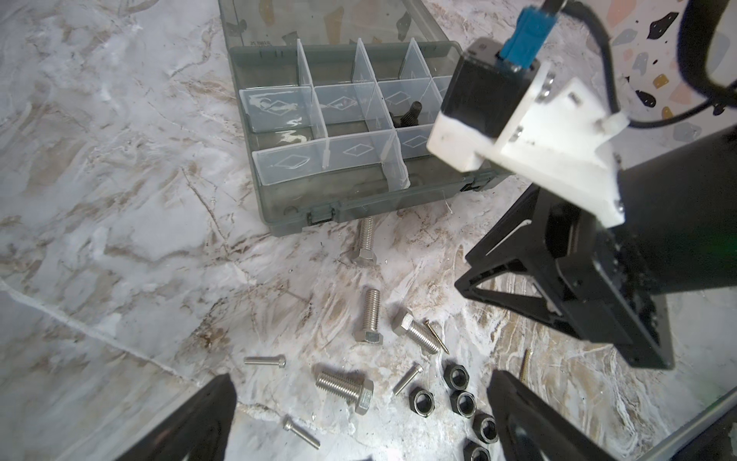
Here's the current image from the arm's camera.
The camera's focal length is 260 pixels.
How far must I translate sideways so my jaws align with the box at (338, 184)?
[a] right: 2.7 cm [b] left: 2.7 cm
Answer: [b] left: 2.7 cm
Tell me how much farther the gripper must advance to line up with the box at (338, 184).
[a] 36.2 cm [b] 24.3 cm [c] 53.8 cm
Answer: [b] 24.3 cm
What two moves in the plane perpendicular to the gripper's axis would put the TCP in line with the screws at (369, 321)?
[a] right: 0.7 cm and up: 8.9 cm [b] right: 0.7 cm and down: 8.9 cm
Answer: [b] right: 0.7 cm and down: 8.9 cm
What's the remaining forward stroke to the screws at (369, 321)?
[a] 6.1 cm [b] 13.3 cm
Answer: [b] 13.3 cm
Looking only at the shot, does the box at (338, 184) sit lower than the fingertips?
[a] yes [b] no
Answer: [b] no
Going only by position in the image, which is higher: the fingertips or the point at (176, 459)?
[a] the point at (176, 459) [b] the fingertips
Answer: [b] the fingertips
